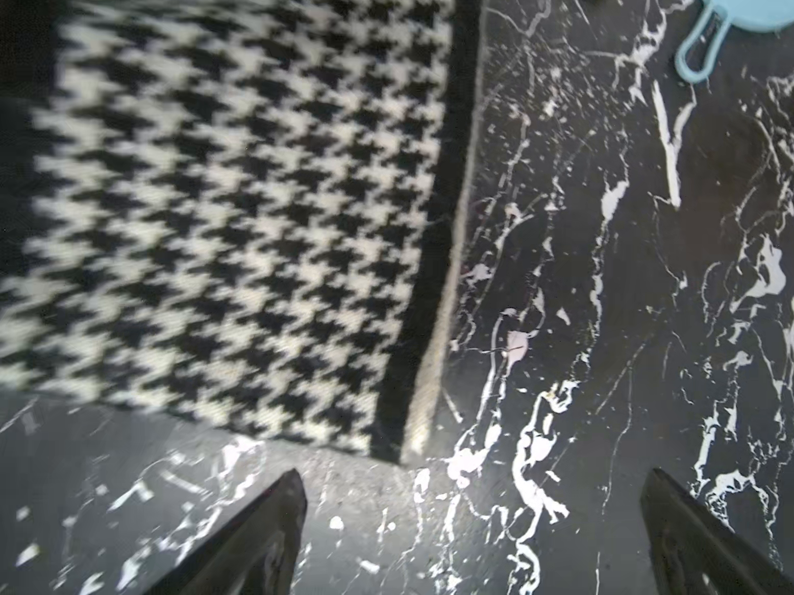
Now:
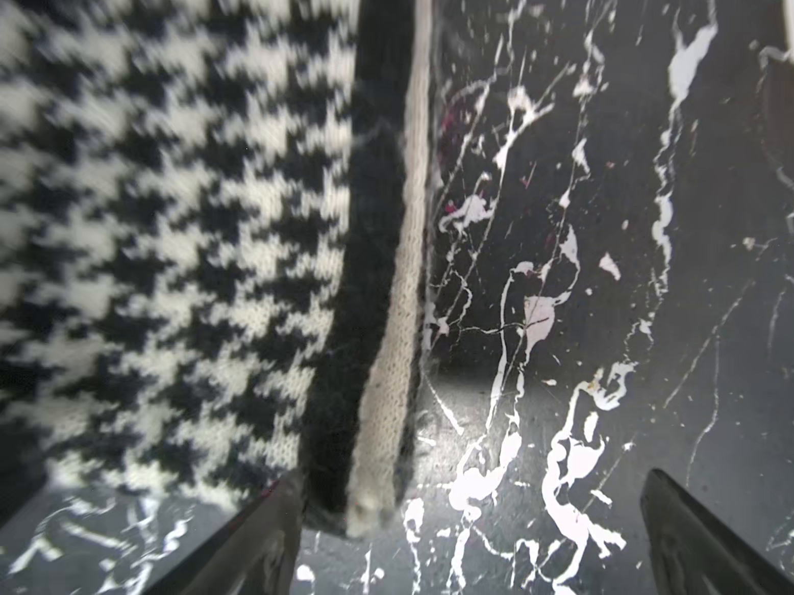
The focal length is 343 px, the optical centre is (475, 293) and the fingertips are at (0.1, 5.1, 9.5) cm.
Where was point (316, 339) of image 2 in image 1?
[390, 336]
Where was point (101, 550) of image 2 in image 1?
[185, 495]
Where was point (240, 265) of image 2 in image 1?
[347, 288]
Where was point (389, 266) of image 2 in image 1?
[438, 297]
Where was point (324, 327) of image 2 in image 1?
[395, 330]
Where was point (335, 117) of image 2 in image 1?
[417, 208]
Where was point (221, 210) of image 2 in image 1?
[341, 254]
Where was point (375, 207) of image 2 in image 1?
[434, 261]
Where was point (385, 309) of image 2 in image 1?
[433, 322]
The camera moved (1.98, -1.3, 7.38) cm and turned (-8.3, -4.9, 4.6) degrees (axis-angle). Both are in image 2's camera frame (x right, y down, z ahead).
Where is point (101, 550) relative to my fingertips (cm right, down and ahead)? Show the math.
Same point in image 1: (185, 495)
Lens distortion: small
Without the rotation = (185, 495) rotated by (8.3, 4.9, -4.6) degrees = (262, 441)
Shift in x = 262 - 101 = 161 px
Pixels from centre = 262 - 475 = -213 px
Depth = (focal length * move right - pixels from centre * move ahead) / shift = (343 * 1.98 - (-213) * 7.38) / 161 = (679.14 - (-1571.94)) / 161 = 2251.08 / 161 = 14.0 cm
Right of the camera ~ -15.3 cm
Down from the camera ~ 9.9 cm
From the fingertips = (right, down, depth) - fingertips = (-15.3, 9.9, 14.0) - (0.1, 5.1, 9.5) = (-15.4, 4.8, 4.5) cm
Between the fingers? no
